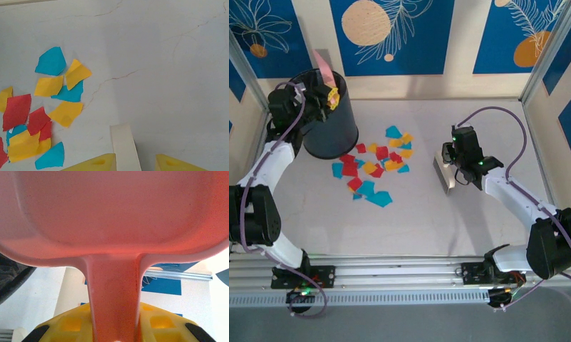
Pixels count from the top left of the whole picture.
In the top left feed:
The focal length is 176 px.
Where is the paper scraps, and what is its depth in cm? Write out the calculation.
Position in the image: (40, 117)
Opposite edges: (27, 126), (47, 115)
Span in pixels = sqrt((47 - 27)**2 + (126 - 115)**2) = 23 px
True span ~ 3.8 cm
Depth = focal length * true span / span in pixels = 176 * 3.8 / 23 = 29.1 cm
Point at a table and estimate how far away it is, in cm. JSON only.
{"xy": [192, 81], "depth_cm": 28.5}
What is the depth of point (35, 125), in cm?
29.5
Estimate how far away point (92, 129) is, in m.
0.278
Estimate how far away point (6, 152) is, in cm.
28.4
